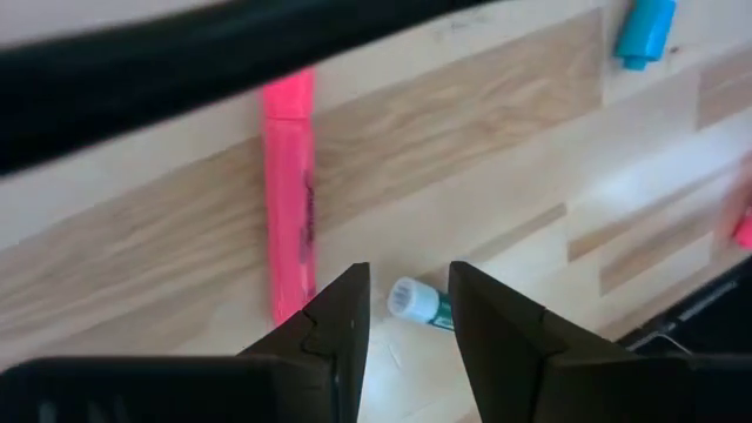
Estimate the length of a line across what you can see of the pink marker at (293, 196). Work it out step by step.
Physical span ≈ 1.7 cm
Edge pixels: (265, 196), (313, 196)
Span in pixels = 313 - 265 = 48 px
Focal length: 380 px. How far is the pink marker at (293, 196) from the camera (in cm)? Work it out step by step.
Depth = focal length × physical span / span in pixels = 380 × 1.7 / 48 = 13.5 cm
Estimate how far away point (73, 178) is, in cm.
11.9
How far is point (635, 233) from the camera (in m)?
0.240
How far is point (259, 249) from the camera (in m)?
0.151
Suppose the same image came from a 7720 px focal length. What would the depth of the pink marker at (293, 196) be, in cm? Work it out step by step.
Depth = focal length × physical span / span in pixels = 7720 × 1.7 / 48 = 273.4 cm
